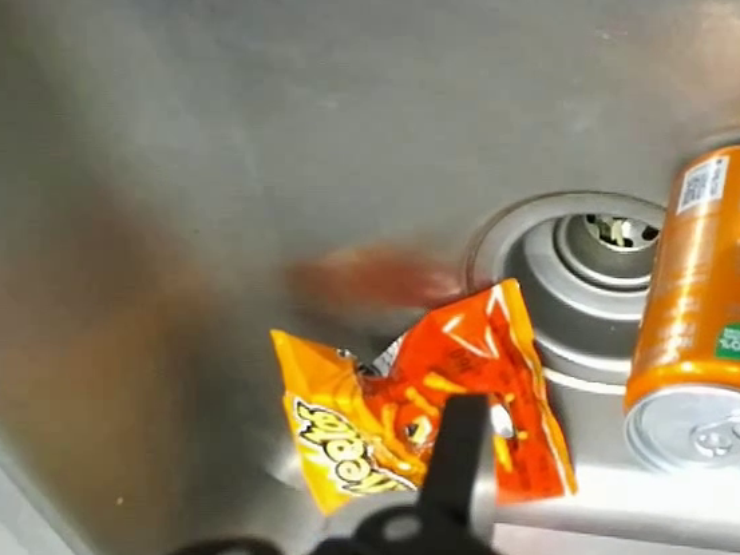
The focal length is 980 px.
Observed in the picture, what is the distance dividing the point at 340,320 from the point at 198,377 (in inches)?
2.55

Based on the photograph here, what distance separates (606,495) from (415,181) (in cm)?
18.6

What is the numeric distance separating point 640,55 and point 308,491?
0.29 meters

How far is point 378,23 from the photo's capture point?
32.6cm

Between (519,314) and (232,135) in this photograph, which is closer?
(232,135)

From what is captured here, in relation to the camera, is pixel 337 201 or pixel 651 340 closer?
pixel 651 340

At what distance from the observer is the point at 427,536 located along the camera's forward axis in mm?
109

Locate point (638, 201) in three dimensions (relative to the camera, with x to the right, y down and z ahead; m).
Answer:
(0.099, -0.029, 0.354)

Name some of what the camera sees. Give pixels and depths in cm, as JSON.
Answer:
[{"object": "can", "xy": [725, 280], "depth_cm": 27.5}]

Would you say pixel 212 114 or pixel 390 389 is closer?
pixel 212 114

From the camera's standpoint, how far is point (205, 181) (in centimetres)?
39.3

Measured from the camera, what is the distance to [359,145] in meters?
0.37

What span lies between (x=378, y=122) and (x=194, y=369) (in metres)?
0.15

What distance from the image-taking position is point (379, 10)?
1.056ft

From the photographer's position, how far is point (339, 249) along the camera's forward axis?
0.41 m

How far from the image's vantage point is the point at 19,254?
1.113ft

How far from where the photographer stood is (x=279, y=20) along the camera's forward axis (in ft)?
1.10

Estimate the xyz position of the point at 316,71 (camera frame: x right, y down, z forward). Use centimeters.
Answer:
(-1.7, -7.0, 34.8)
